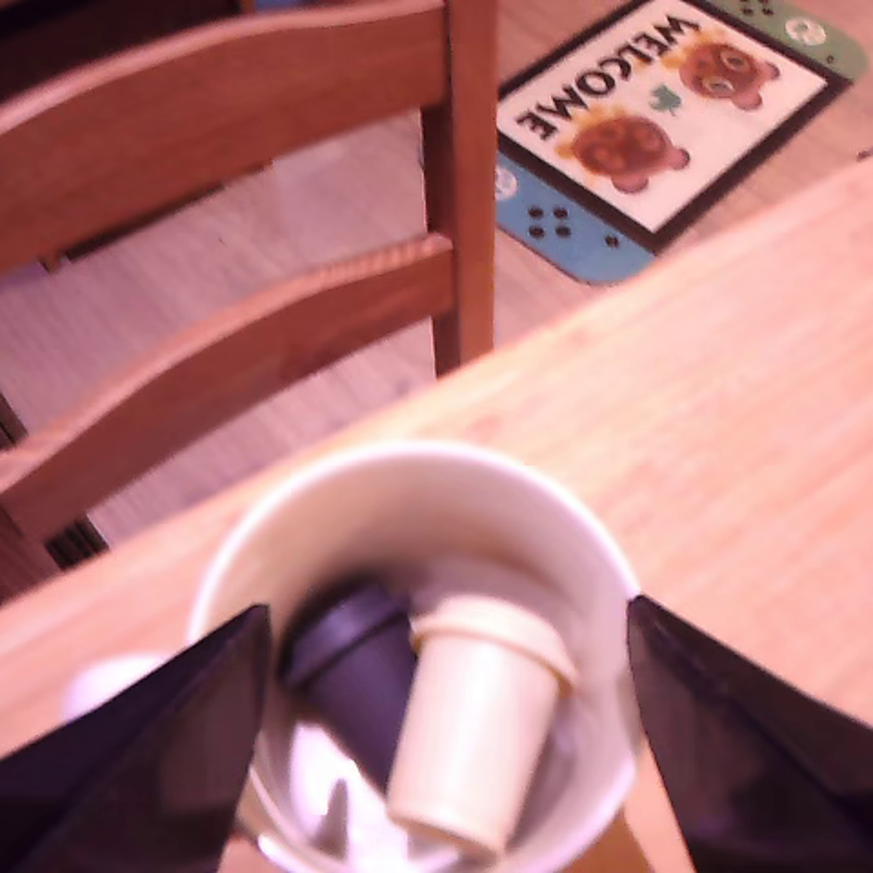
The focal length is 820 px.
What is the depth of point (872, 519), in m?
0.248
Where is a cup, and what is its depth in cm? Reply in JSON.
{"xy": [493, 672], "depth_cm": 15.7}
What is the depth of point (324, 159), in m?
1.363
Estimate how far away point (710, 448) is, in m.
0.259
